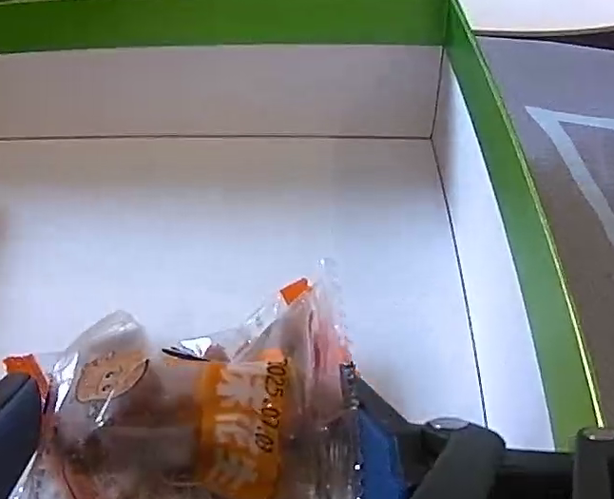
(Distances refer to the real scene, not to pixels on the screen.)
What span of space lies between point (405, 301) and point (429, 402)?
0.128 ft

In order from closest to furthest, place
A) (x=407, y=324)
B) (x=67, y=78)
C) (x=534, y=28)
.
(x=407, y=324) < (x=67, y=78) < (x=534, y=28)

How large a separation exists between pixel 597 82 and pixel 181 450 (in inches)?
11.22

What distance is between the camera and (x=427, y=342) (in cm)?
21.6

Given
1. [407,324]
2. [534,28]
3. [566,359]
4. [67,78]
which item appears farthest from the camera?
[534,28]

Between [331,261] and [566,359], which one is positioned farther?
[331,261]

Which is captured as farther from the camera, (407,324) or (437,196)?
(437,196)

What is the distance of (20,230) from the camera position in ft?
0.80

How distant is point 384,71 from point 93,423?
18.2cm

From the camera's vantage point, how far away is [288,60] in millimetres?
256

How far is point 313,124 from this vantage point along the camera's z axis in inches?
10.73

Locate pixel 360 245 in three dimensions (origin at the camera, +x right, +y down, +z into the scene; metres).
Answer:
(0.019, -0.001, 0.245)

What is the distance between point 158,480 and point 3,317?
0.390 ft

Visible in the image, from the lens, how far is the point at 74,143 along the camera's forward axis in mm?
279

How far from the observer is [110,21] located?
0.800 feet

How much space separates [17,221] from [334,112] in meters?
0.13

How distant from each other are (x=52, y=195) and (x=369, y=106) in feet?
0.42

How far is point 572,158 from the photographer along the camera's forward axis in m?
0.28

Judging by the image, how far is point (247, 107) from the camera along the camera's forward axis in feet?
0.88

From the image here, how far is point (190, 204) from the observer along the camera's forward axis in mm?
258

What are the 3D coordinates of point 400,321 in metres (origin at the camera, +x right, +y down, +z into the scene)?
(0.030, 0.023, 0.222)

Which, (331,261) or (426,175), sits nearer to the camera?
(331,261)

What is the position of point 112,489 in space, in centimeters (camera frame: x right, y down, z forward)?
(-3.6, 4.6, 12.6)
